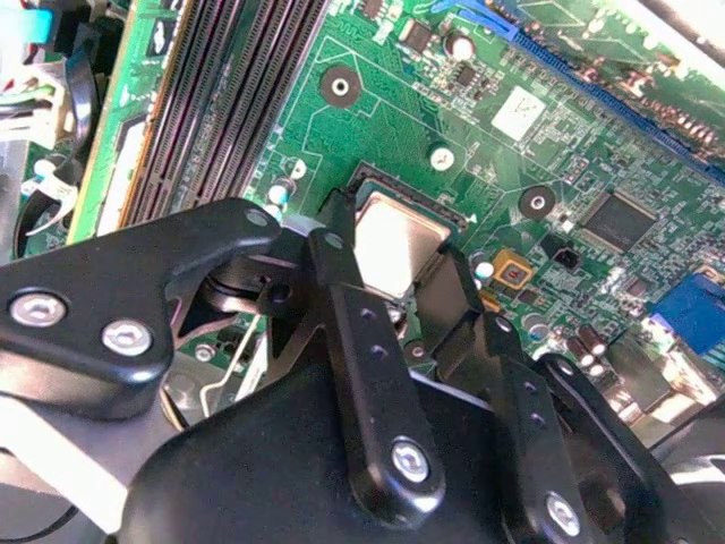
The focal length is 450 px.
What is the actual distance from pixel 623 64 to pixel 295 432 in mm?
89

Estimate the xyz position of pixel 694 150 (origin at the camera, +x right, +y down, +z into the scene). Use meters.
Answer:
(0.092, -0.033, 0.122)

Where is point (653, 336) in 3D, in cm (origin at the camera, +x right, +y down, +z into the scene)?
(11.6, 2.7, 17.7)

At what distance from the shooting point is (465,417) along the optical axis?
0.09 m

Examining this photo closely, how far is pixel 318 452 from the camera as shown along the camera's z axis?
0.07 m

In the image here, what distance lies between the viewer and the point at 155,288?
0.245 feet

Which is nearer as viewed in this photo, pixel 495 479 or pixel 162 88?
pixel 495 479

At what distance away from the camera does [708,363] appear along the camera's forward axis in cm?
15.6

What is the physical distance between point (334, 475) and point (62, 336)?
0.04m

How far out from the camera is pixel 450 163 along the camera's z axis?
0.470 feet

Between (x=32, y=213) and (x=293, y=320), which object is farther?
(x=32, y=213)

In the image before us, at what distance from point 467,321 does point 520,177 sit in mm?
55

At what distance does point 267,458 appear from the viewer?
61 millimetres

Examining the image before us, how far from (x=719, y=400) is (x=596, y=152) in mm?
81

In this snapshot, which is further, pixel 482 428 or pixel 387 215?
pixel 387 215

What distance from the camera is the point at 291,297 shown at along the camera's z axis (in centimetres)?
11.0

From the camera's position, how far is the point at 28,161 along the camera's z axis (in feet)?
0.49

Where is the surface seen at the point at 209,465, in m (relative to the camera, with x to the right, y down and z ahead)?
(-0.019, 0.025, 0.056)

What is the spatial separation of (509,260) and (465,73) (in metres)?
0.06

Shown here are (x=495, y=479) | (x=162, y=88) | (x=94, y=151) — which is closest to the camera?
(x=495, y=479)

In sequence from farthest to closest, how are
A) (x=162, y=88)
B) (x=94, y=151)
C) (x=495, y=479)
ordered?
1. (x=162, y=88)
2. (x=94, y=151)
3. (x=495, y=479)

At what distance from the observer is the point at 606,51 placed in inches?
3.34

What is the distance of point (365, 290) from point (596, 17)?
62 mm
